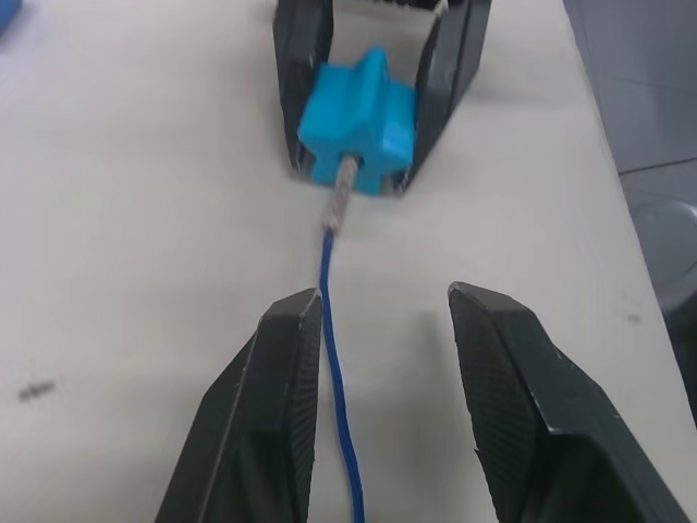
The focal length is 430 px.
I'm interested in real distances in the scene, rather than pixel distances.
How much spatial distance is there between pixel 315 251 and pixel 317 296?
3.6 centimetres

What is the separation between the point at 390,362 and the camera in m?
0.10

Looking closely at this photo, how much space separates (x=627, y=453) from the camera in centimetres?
5.6

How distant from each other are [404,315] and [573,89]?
0.387 ft

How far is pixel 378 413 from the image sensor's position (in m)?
0.10

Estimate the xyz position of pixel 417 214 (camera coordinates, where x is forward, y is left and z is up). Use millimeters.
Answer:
(131, -21, 14)

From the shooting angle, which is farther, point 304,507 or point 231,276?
point 231,276

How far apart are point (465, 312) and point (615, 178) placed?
3.81 inches

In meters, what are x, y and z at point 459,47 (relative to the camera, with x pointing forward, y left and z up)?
(0.119, -0.031, 0.060)

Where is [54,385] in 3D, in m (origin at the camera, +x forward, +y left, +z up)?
(0.102, 0.071, -0.030)

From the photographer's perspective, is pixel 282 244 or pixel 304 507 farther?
pixel 282 244

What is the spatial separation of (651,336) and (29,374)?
163 millimetres

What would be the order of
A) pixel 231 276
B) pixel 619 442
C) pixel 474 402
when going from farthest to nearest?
pixel 231 276
pixel 474 402
pixel 619 442

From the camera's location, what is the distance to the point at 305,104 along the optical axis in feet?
0.40

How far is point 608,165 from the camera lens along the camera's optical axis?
0.486 ft

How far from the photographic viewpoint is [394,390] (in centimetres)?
10.1

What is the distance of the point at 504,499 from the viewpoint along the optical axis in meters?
0.07

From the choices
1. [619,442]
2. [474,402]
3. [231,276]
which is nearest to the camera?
[619,442]

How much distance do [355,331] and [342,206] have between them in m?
0.03

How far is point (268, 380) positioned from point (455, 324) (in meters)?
0.04

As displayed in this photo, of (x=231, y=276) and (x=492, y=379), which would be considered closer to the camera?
(x=492, y=379)

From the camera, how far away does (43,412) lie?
10.0cm

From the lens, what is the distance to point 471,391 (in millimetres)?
84
